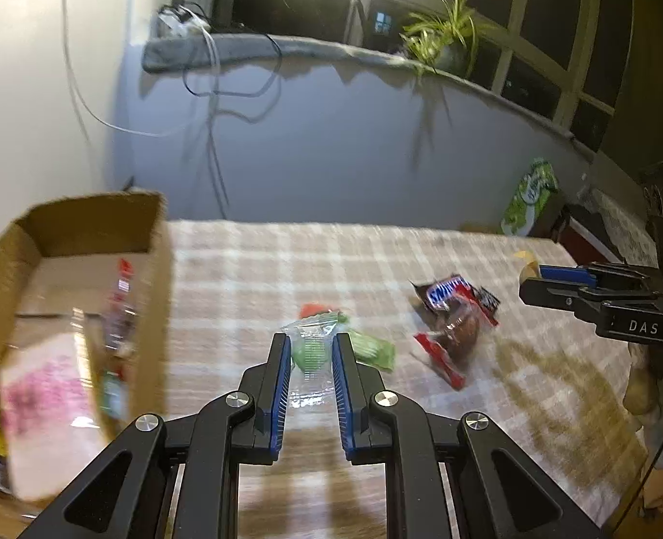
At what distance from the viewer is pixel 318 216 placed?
781 mm

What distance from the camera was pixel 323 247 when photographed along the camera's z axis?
298mm

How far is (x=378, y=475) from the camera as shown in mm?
150

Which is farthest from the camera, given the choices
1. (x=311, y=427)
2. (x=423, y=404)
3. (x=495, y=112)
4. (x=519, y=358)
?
(x=495, y=112)

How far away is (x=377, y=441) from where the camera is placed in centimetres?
6.7

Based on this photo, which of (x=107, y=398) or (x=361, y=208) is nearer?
(x=107, y=398)

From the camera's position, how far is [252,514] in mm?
118

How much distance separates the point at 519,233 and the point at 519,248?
0.578m

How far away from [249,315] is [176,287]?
68 millimetres

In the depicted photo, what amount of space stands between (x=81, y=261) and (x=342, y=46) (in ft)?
1.984

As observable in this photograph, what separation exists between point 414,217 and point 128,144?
0.789 metres

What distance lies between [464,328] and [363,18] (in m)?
0.800

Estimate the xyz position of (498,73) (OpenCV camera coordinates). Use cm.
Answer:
(99.1, -112.0, 125.0)

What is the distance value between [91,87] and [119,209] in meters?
0.348

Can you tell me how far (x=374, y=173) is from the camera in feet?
2.388

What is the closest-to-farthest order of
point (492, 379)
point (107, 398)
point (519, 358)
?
point (107, 398), point (492, 379), point (519, 358)

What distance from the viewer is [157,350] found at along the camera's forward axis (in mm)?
158

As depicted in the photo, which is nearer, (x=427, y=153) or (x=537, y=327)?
(x=537, y=327)

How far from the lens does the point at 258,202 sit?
715 millimetres

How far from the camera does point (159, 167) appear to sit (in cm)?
59.0

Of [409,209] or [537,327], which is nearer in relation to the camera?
[537,327]

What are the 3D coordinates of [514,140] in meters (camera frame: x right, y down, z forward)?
(0.563, -0.385, 0.722)

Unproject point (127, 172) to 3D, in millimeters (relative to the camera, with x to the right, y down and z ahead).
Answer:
(-461, -221, 537)
